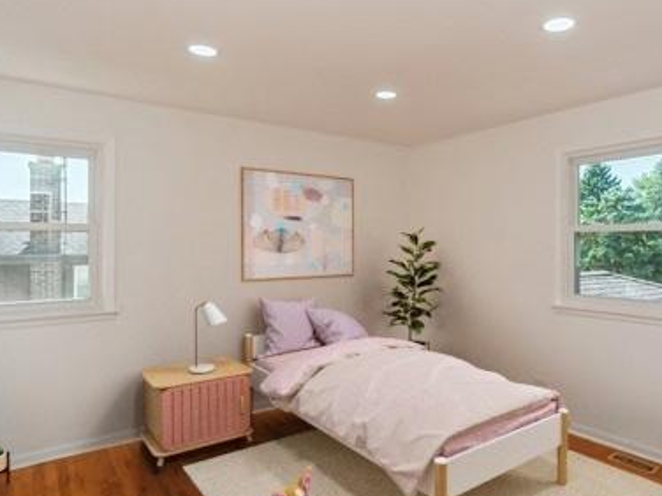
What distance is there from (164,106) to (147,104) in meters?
0.11

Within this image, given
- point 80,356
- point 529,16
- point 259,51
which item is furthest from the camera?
point 80,356

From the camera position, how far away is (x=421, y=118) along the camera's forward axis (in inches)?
148

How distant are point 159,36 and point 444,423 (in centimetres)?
229

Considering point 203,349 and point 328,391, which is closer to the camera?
point 328,391

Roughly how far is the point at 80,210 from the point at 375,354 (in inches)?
86.9

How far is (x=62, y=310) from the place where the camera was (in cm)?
341

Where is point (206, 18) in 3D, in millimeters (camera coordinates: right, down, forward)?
(-523, -1005, 2218)

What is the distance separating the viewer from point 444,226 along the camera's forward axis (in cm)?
444

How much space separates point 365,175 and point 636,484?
10.6 feet

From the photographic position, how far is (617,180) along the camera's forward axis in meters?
3.19

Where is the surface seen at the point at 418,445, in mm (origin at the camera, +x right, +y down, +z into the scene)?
(416, 919, 2204)

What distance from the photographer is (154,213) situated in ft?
12.0

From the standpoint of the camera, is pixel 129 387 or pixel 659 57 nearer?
pixel 659 57

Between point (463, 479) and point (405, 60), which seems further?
point (405, 60)

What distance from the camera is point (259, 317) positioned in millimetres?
4056

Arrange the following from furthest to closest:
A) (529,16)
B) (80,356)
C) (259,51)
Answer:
(80,356) > (259,51) > (529,16)

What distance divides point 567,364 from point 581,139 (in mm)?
1641

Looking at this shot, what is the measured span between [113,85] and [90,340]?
166 cm

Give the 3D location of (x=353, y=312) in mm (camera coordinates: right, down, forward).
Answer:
(236, 602, 4537)

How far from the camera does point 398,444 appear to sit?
2.29 meters

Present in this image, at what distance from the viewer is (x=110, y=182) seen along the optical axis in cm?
349

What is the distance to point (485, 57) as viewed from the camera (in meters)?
2.48
